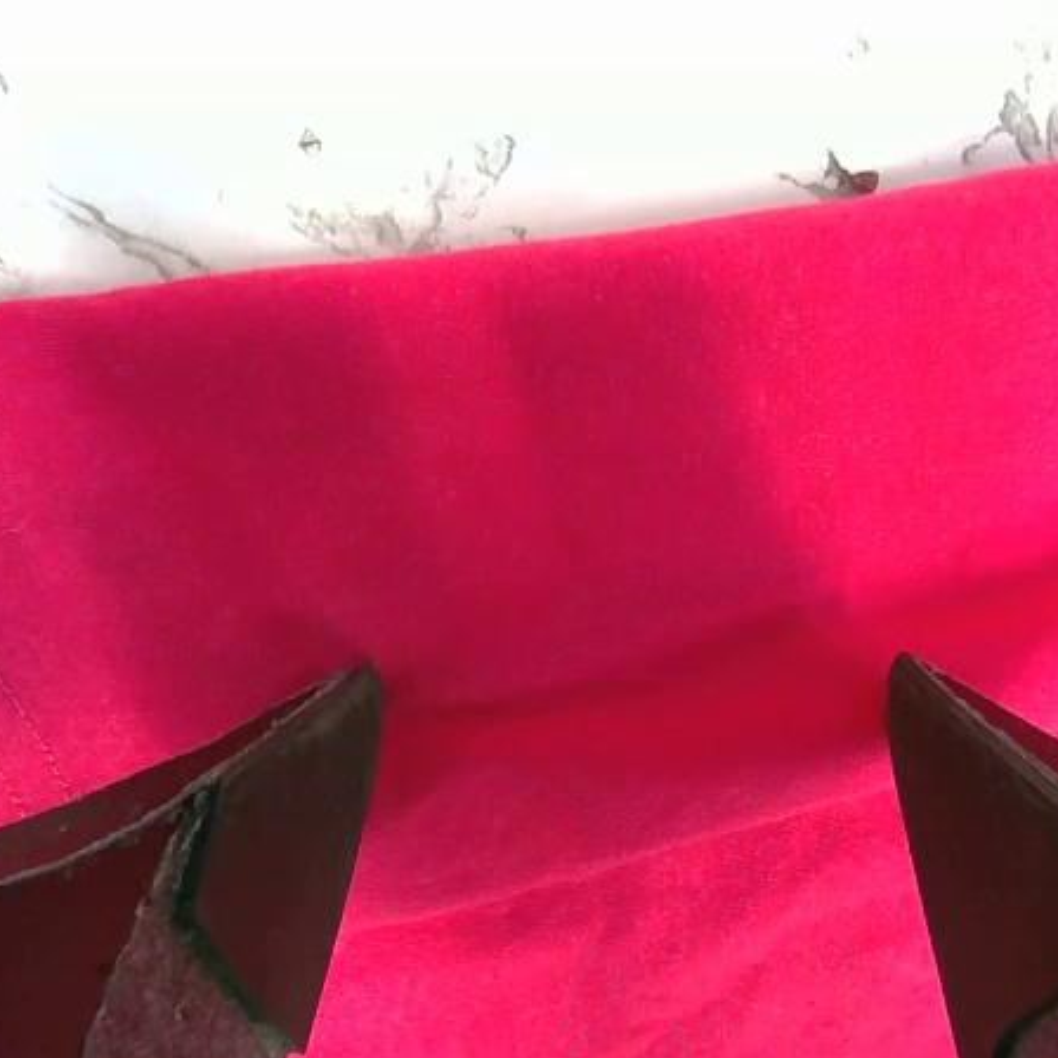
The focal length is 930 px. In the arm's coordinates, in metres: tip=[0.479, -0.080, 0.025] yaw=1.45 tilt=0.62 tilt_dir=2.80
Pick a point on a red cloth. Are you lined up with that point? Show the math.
Red cloth: pixel (634, 497)
Where the gripper would land if it went straight down: (628, 684)
Offset right in the image ≈ 0.001 m
Offset up in the image ≈ 0.031 m
Image right, in the arm's axes = (cos(yaw), sin(yaw)) = (cos(1.45), sin(1.45)) = (0.121, 0.993)
Image up, in the arm's axes = (-sin(yaw), cos(yaw)) = (-0.993, 0.121)
Move = offset right × image right + offset up × image up = 0.001 × (0.121, 0.993) + 0.031 × (-0.993, 0.121) = (-0.031, 0.005) m
Target = tip + move = (0.479, -0.080) + (-0.031, 0.005) = (0.448, -0.075) m
Distance to move = √((-0.031)² + 0.005²) = 0.031 m
Lined up (within 0.02 m)? 0.031 ≥ 0.02, so no
